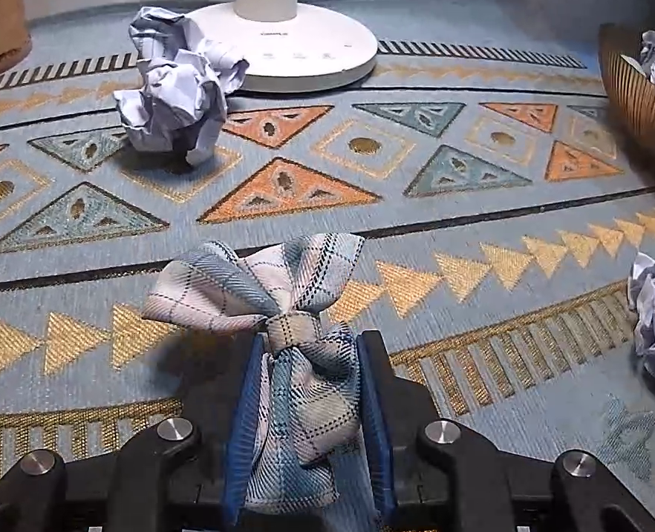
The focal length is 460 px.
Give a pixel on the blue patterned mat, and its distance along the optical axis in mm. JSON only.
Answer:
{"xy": [15, 311], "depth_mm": 149}

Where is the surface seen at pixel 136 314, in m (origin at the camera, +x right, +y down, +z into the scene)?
(-0.070, 0.019, 0.159)

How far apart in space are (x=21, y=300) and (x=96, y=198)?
64 millimetres

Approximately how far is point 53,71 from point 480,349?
33.0 cm

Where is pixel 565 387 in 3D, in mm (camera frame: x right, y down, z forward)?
(95, 50, 160)

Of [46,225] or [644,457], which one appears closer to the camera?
[644,457]

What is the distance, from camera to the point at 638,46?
0.327m

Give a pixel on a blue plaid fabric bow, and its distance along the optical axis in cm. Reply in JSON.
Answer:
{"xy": [275, 318], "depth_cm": 12.1}

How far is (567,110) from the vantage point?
32.9 centimetres

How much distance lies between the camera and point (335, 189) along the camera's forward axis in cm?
22.0

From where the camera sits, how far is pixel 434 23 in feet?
1.350

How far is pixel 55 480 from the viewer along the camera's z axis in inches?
2.44

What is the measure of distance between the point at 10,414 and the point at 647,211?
0.358m

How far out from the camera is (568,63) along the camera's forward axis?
0.415 m

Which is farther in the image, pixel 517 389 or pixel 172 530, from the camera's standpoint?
pixel 517 389

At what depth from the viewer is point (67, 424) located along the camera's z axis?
0.126m

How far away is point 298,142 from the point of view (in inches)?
9.53

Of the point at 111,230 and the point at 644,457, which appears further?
the point at 111,230
